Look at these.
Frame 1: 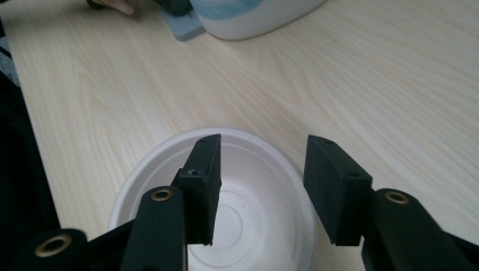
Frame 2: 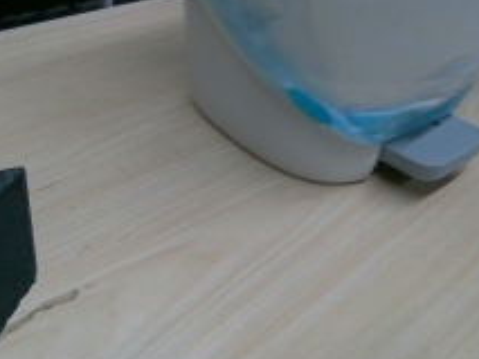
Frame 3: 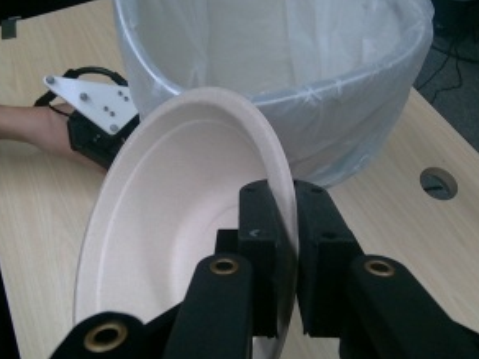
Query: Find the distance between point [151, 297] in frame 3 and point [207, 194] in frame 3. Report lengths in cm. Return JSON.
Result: {"estimate_cm": 6.2}
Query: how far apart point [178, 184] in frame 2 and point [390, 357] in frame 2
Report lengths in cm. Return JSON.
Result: {"estimate_cm": 15.0}
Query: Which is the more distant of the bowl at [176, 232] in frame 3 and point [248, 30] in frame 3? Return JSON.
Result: {"estimate": "point [248, 30] in frame 3"}
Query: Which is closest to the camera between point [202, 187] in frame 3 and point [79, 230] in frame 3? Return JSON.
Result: {"estimate": "point [202, 187] in frame 3"}
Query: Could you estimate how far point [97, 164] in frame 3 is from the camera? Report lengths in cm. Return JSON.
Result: {"estimate_cm": 39.4}
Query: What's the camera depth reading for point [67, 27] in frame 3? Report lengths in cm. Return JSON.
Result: {"estimate_cm": 57.9}
